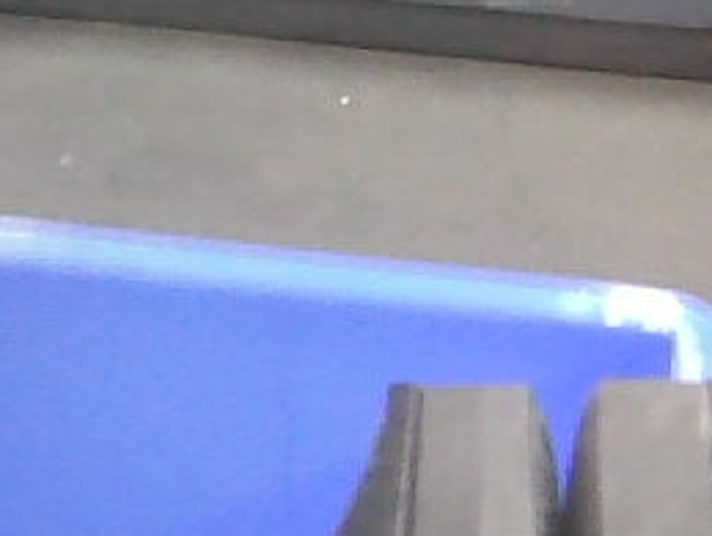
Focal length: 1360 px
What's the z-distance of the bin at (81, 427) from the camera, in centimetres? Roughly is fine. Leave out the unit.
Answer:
53
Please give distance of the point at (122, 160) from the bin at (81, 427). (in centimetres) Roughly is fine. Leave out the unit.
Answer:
36
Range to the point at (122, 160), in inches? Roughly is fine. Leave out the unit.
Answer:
34
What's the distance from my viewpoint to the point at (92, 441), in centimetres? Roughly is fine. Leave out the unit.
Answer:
53
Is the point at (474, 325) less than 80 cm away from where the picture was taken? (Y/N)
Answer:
Y
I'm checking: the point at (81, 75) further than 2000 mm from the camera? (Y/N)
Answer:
N
